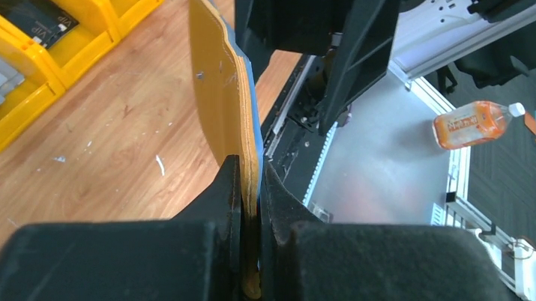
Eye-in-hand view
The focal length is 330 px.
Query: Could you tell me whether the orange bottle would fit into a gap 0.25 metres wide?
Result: yep
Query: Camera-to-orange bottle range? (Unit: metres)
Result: approx. 0.806 metres
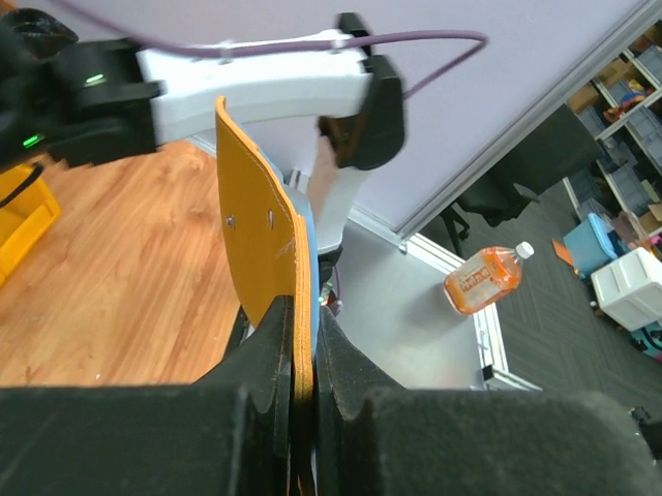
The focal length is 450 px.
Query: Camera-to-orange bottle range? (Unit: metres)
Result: approx. 0.918 metres
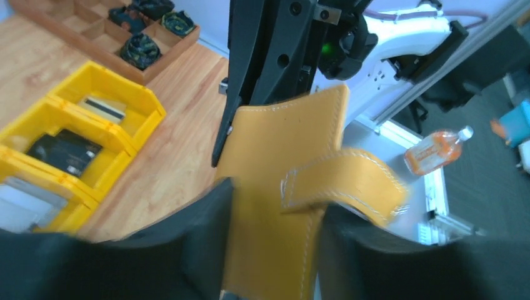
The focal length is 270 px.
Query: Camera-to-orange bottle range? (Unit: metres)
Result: approx. 0.816 metres
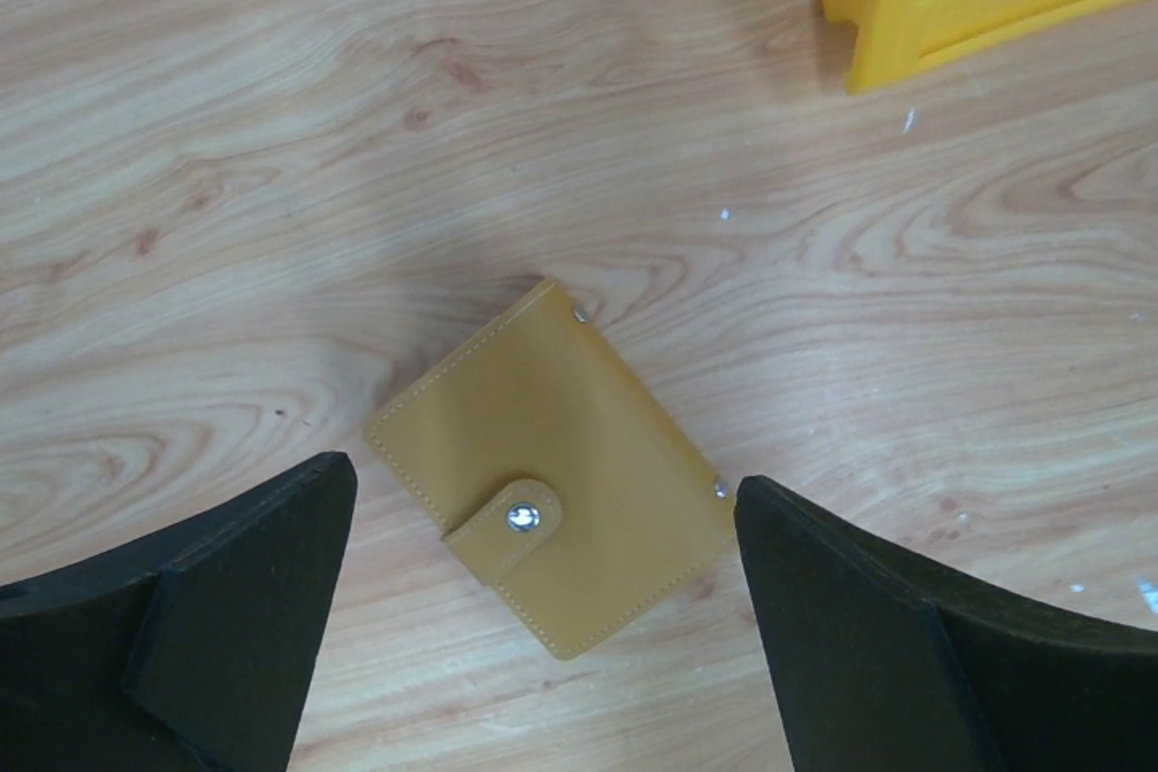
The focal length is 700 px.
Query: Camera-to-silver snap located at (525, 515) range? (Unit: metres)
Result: approx. 0.214 metres
